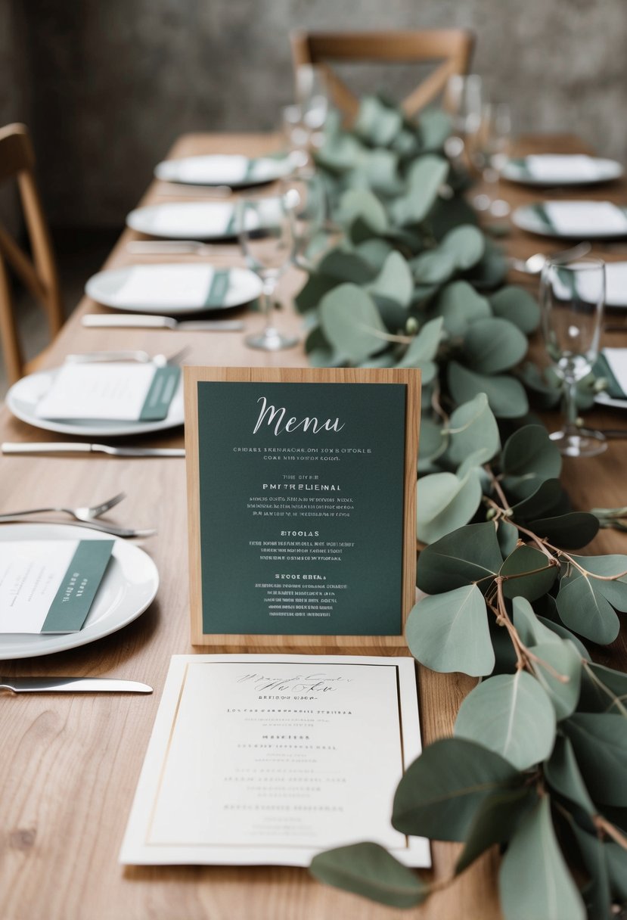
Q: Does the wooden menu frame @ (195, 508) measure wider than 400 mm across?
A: no
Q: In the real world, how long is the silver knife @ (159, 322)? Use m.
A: 0.198 m or so.
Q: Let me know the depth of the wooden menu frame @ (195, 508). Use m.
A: The wooden menu frame @ (195, 508) sits about 1.104 m away.
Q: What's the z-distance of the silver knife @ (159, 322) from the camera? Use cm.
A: About 179.6 cm.
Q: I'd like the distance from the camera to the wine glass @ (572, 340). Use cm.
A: I'd estimate 139.9 cm.
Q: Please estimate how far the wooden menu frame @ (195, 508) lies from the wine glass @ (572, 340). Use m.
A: That's roughly 0.475 m.
